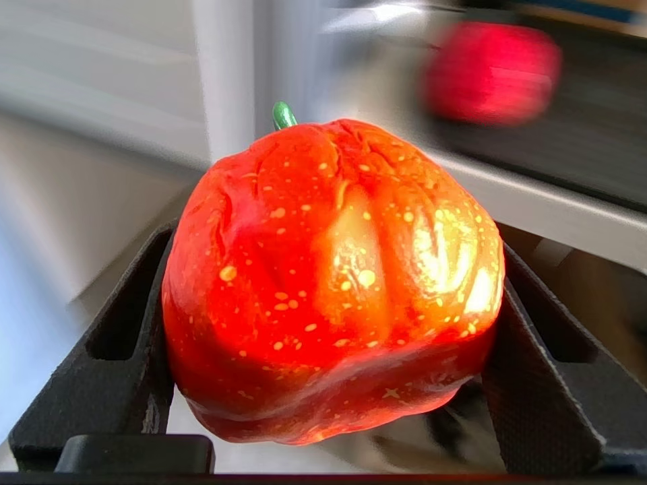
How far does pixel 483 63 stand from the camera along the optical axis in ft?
1.19

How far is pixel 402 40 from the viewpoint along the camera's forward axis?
20.46 inches

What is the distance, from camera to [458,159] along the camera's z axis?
1.218 feet

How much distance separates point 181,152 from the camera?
344 millimetres

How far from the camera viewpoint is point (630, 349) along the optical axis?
83.8 cm

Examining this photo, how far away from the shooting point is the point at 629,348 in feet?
2.75

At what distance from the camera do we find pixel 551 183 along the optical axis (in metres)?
0.36

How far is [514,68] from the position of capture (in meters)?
0.36

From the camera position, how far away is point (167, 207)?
134.5cm
